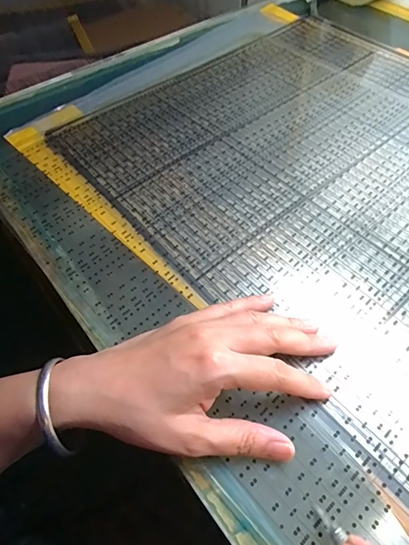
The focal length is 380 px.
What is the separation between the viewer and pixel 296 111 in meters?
0.42

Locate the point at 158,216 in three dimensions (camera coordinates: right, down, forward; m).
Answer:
(-0.041, -0.050, 0.342)

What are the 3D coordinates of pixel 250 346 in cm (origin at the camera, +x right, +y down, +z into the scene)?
(2.9, 4.6, 23.3)

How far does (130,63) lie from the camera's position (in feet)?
1.69

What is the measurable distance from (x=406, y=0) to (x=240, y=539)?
0.74 meters

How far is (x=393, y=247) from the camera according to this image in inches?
12.05

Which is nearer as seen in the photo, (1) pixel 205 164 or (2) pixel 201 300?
(2) pixel 201 300

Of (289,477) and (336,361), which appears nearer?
(289,477)

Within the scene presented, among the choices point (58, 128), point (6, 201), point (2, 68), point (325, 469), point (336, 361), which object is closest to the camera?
point (325, 469)

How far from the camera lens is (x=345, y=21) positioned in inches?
25.45

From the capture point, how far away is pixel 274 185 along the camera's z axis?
1.162ft

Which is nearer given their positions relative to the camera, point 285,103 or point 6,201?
point 6,201

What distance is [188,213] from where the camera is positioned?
13.43 inches

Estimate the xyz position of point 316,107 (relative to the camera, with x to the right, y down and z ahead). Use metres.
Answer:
(0.128, -0.190, 0.429)

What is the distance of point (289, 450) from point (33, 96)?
48.8 centimetres

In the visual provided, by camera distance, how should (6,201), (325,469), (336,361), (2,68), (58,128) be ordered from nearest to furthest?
1. (325,469)
2. (336,361)
3. (6,201)
4. (58,128)
5. (2,68)

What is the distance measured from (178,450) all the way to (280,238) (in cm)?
18.4

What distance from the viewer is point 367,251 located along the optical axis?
0.30 meters

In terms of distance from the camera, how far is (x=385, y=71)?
466 millimetres

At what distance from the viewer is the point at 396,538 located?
0.649 ft

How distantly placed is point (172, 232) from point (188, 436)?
17.6cm

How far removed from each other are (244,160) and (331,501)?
0.972 ft

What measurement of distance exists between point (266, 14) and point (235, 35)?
0.261 ft
